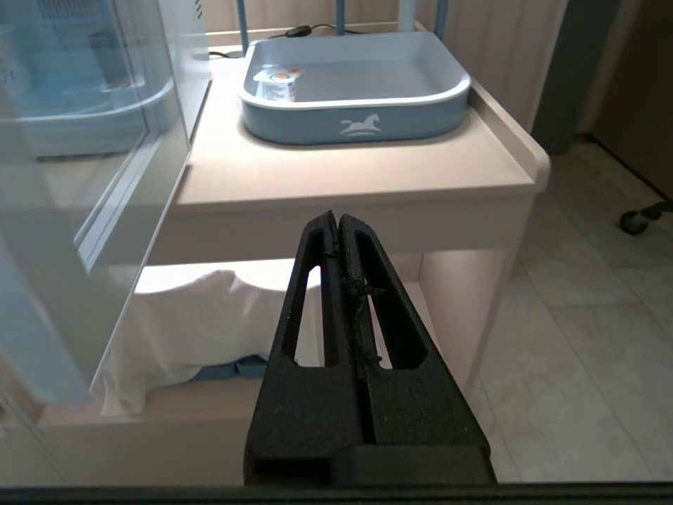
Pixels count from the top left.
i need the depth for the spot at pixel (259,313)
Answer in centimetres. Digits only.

79.4

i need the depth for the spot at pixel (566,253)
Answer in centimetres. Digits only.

182.4

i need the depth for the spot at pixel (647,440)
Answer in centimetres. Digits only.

130.7

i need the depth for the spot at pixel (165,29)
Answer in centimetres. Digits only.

53.9

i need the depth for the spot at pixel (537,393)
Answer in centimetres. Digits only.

138.2

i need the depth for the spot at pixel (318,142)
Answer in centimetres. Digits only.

64.2

